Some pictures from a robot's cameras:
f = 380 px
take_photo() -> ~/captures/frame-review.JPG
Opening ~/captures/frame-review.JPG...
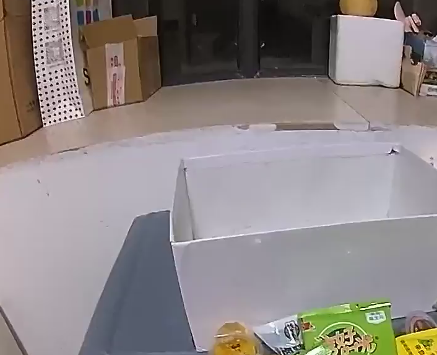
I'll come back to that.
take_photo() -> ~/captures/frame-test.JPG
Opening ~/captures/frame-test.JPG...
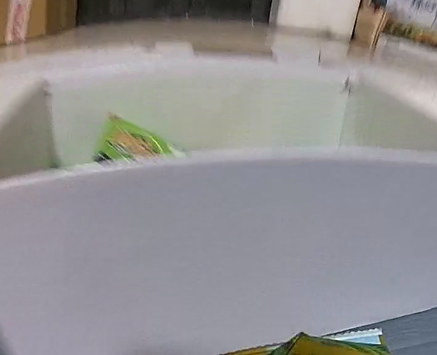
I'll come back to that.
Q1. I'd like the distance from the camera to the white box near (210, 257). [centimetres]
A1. 15.7

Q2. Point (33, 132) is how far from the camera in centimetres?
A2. 25.6

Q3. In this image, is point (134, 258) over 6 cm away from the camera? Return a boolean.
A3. true

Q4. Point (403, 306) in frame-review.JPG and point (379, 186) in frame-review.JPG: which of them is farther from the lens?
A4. point (379, 186) in frame-review.JPG

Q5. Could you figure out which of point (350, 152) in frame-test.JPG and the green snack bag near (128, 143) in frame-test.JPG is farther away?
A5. green snack bag near (128, 143) in frame-test.JPG

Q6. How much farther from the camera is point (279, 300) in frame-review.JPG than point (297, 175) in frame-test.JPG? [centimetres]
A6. 16.4

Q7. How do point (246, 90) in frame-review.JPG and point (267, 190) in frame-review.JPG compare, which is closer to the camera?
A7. point (267, 190) in frame-review.JPG

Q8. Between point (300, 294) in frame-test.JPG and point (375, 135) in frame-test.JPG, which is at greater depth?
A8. point (375, 135) in frame-test.JPG

